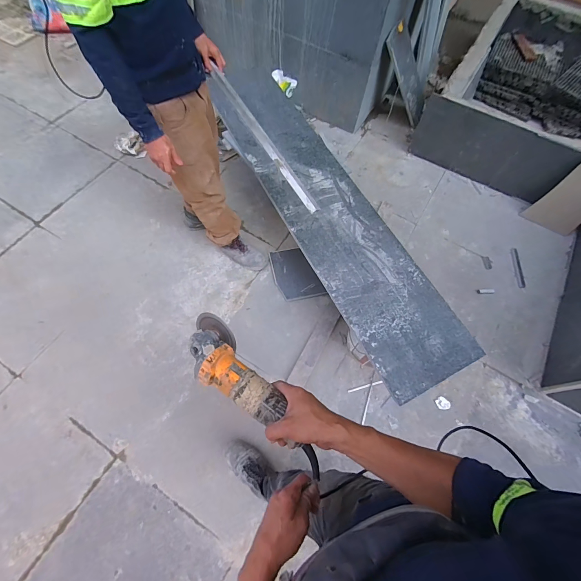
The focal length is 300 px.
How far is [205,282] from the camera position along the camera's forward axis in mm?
1665

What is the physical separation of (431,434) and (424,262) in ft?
3.15

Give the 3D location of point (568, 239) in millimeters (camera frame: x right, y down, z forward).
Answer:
(1728, -315, 1885)

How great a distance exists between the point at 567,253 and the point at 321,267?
1697mm

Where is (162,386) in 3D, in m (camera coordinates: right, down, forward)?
(-0.589, 0.444, 1.404)

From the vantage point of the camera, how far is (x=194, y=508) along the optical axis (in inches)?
48.00

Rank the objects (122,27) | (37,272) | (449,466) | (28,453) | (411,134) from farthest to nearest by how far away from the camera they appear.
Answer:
(411,134) → (37,272) → (28,453) → (122,27) → (449,466)

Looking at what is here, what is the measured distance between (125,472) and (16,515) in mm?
422

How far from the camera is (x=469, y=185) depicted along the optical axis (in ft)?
6.88

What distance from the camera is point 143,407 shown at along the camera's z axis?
136.2 cm

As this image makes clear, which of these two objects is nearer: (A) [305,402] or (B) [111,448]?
(A) [305,402]

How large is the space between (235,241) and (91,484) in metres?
1.24

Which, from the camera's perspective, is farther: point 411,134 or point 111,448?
point 411,134

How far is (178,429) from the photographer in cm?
132.7

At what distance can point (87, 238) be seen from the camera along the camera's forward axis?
5.879ft

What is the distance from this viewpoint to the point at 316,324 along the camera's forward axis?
1.59m

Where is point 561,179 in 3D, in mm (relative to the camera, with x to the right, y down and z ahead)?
(1585, -648, 1778)

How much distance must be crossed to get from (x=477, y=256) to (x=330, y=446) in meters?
1.81

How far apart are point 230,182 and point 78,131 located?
1237 mm

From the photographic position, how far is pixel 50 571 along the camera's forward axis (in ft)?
3.68

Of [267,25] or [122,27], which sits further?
[267,25]

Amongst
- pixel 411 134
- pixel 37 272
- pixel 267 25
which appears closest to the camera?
pixel 37 272

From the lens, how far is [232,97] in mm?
1113
